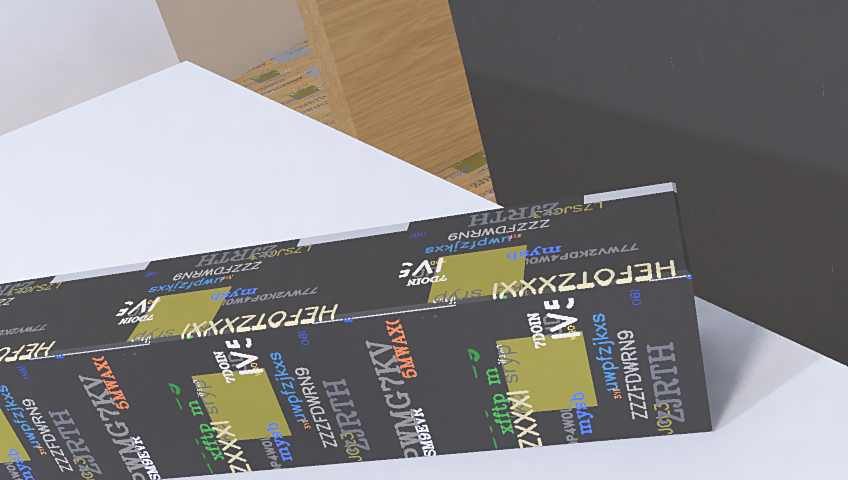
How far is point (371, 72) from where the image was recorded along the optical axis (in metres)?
2.175

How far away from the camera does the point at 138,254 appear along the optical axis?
14.16 inches

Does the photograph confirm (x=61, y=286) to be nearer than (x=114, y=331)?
No

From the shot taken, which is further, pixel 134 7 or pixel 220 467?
pixel 134 7

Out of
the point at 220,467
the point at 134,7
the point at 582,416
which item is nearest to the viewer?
the point at 582,416

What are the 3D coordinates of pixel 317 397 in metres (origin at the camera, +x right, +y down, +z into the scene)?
(-0.024, 0.036, 0.216)

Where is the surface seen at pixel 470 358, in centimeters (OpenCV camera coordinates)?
(1.0, 2.5, 20.4)

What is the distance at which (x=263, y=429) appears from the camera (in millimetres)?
223

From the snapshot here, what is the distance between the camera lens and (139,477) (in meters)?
0.238

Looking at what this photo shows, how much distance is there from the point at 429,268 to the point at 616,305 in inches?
1.69

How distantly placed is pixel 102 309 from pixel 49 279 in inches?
1.29

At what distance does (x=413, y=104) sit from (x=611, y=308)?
6.871 feet

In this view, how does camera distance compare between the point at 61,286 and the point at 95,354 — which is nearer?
the point at 95,354

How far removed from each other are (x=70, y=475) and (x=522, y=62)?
46.8 centimetres

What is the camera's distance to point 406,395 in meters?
0.212

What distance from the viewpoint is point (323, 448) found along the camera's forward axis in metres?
0.224

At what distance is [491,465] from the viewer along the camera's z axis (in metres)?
0.213

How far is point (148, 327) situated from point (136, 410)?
0.072ft

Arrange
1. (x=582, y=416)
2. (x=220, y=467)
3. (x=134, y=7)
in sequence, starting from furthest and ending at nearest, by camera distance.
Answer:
(x=134, y=7) → (x=220, y=467) → (x=582, y=416)

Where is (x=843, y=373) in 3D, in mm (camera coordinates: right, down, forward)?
(93, 30, 211)

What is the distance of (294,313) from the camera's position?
0.685ft

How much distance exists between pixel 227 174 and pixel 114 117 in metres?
0.151

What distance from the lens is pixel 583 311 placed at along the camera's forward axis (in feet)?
0.634
